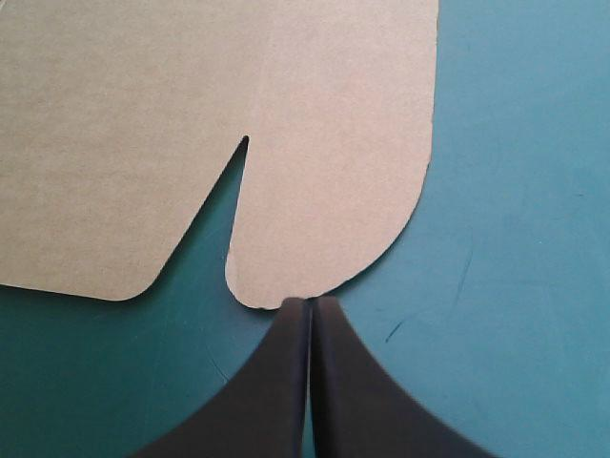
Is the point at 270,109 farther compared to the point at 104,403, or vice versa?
the point at 270,109

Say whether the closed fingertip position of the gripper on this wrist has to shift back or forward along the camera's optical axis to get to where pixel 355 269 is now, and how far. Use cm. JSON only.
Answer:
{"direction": "forward", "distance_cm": 10.1}

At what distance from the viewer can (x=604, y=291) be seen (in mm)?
211

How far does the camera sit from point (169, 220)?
240mm

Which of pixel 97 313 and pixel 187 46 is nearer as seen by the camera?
pixel 97 313

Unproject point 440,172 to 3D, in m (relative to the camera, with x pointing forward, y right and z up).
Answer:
(0.240, 0.070, 0.018)

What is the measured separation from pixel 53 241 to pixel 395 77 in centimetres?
20.1

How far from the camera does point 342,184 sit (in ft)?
0.793

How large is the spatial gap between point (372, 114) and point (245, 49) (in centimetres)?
8.8

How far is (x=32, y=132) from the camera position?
0.268 m

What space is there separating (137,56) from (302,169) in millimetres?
127

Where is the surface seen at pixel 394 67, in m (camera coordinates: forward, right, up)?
(0.268, 0.051, 0.079)

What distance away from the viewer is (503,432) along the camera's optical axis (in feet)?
0.629

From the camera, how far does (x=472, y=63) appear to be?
26.6cm

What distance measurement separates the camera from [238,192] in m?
0.245

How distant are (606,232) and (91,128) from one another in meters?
0.269

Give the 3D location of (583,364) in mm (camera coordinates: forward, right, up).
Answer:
(200, 118, -66)

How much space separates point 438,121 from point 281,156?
8.6 centimetres

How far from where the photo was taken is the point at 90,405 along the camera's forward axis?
0.209 meters

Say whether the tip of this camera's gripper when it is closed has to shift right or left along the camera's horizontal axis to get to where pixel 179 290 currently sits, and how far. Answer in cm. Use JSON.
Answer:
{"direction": "left", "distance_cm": 6.1}

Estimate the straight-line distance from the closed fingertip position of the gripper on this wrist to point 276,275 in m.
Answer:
0.104

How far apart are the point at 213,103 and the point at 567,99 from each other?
0.192 m

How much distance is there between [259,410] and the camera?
7.1cm

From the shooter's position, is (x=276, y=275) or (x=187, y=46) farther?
(x=187, y=46)

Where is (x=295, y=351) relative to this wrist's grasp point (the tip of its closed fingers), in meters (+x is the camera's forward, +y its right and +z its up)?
(-0.032, -0.003, 0.004)
